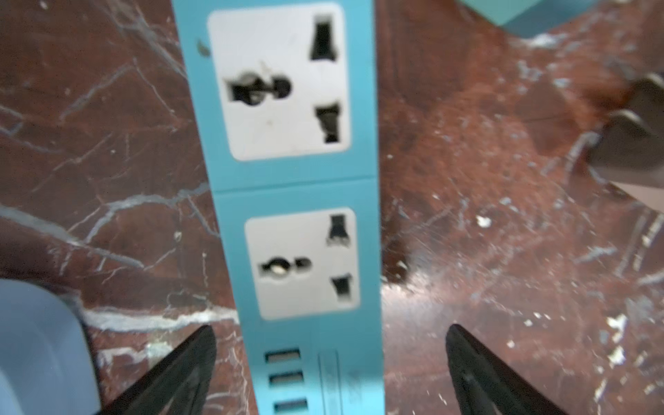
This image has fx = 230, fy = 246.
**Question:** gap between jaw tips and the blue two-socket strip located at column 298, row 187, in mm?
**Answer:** 62 mm

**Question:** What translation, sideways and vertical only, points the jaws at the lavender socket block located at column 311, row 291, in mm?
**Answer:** 6 mm to the left, 29 mm up

